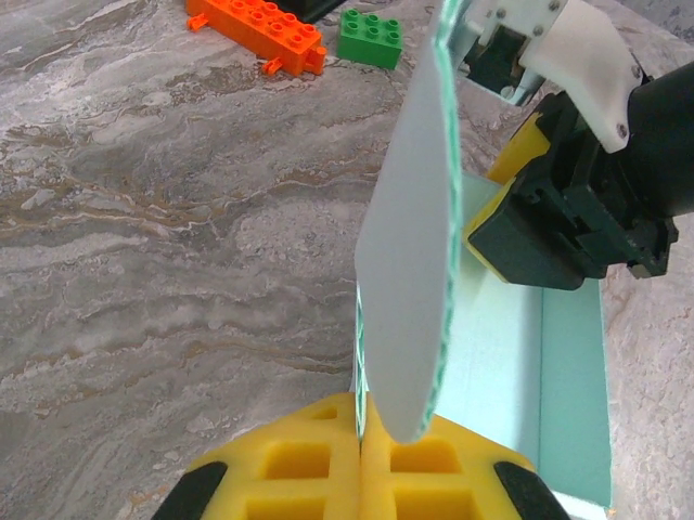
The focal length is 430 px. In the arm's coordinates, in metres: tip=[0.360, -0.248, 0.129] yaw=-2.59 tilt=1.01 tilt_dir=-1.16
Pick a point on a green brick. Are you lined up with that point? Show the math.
Green brick: pixel (370, 40)
Spot straight below the gripper: (358, 420)
Error right in the image ~ 0.029 m
Error up in the image ~ 0.286 m
Image right, in the arm's axes = (cos(yaw), sin(yaw)) = (cos(-2.59), sin(-2.59)) = (-0.852, -0.524)
Image up, in the arm's axes = (-sin(yaw), cos(yaw)) = (0.524, -0.852)
Move = error right * image right + error up * image up = 0.029 * (-0.852, -0.524) + 0.286 * (0.524, -0.852) = (0.125, -0.259) m
New position = tip + move = (0.360, -0.248) + (0.125, -0.259) = (0.485, -0.507) m
Length of the move = sqrt(0.125**2 + (-0.259)**2) = 0.288 m
Lined up (within 0.02 m)? 0.288 >= 0.02, so no
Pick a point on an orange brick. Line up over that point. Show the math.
Orange brick: pixel (268, 31)
Spot straight below the gripper: (358, 420)
Error right in the image ~ -0.044 m
Error up in the image ~ 0.269 m
Image right, in the arm's axes = (cos(yaw), sin(yaw)) = (cos(-2.59), sin(-2.59)) = (-0.852, -0.524)
Image up, in the arm's axes = (-sin(yaw), cos(yaw)) = (0.524, -0.852)
Move = error right * image right + error up * image up = -0.044 * (-0.852, -0.524) + 0.269 * (0.524, -0.852) = (0.178, -0.206) m
New position = tip + move = (0.360, -0.248) + (0.178, -0.206) = (0.538, -0.454) m
Length of the move = sqrt(0.178**2 + (-0.206)**2) = 0.272 m
Lined up already (within 0.02 m)? 0.272 >= 0.02, so no
